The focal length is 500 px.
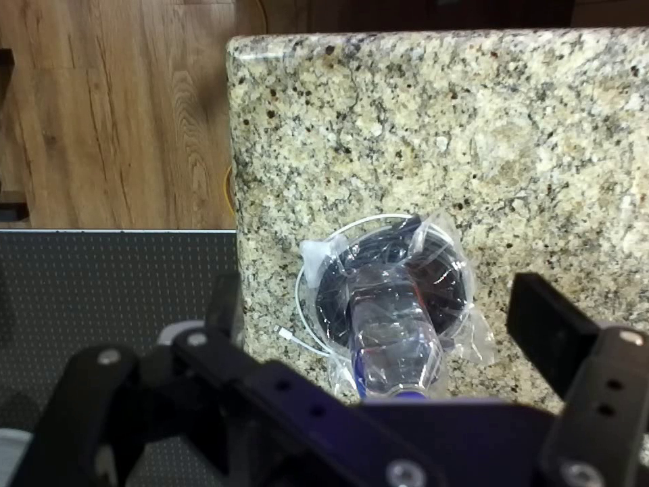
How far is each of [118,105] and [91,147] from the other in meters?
0.139

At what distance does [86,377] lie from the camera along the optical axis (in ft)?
0.320

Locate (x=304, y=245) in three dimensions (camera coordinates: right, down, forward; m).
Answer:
(-0.018, 0.002, 0.448)

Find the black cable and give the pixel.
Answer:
(445, 291)

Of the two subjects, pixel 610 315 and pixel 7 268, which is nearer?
pixel 610 315

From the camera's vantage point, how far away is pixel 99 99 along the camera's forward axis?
48.10 inches

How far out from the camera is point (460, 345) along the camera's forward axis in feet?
1.566

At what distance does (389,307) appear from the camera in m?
0.386

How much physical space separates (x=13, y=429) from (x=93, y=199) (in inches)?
36.65

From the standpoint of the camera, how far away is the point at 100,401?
9.0cm

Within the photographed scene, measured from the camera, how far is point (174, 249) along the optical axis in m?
1.378

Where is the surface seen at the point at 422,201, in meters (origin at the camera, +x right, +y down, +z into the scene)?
(0.085, -0.037, 0.443)

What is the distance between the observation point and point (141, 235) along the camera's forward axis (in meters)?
1.364

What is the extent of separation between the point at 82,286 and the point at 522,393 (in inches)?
50.88

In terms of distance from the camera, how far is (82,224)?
4.442ft

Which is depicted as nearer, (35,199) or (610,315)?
(610,315)

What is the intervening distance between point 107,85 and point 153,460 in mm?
1245

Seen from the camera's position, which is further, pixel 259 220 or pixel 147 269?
pixel 147 269
